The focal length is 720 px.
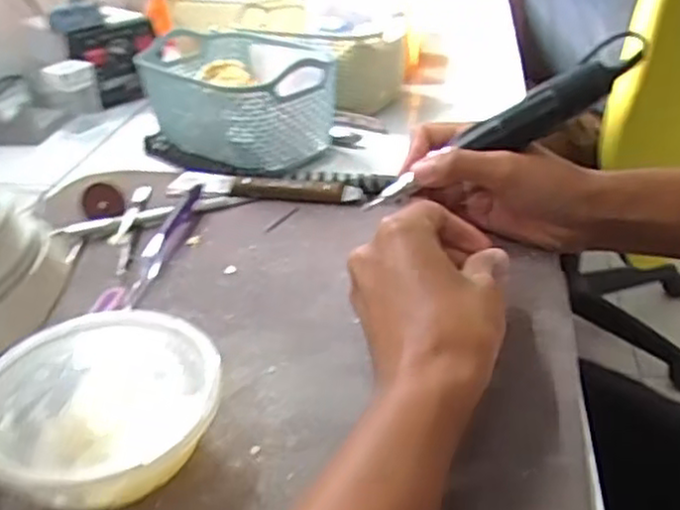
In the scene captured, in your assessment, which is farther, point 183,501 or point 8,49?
point 8,49

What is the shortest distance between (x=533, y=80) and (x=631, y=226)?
97.1cm

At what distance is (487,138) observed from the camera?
44.9 cm

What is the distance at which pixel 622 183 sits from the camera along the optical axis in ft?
1.45

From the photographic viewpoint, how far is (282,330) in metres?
0.41

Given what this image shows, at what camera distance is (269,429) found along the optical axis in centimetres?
33.9

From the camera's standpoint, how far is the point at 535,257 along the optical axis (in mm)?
461

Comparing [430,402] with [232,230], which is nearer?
[430,402]

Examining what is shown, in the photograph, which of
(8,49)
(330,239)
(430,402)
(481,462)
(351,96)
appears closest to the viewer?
(430,402)

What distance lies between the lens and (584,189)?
441 millimetres

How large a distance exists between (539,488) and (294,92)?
0.38m

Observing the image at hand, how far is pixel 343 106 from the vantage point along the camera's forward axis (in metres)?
0.68

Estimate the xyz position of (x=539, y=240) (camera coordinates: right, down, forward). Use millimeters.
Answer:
(129, -9, 464)

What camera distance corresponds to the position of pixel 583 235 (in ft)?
1.49

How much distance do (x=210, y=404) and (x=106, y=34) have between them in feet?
1.75

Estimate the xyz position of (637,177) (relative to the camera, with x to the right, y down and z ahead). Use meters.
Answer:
(0.183, -0.048, 0.441)

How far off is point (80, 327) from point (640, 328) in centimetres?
129.1

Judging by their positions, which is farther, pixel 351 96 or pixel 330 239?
pixel 351 96

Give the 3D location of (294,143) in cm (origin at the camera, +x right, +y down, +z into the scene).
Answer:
(-3.7, -9.1, 58.3)

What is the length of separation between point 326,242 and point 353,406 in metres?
0.16

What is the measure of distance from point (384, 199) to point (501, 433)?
18.1 cm

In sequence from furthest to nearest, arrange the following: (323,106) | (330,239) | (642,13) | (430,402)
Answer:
(642,13) > (323,106) > (330,239) > (430,402)

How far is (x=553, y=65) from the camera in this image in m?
1.35
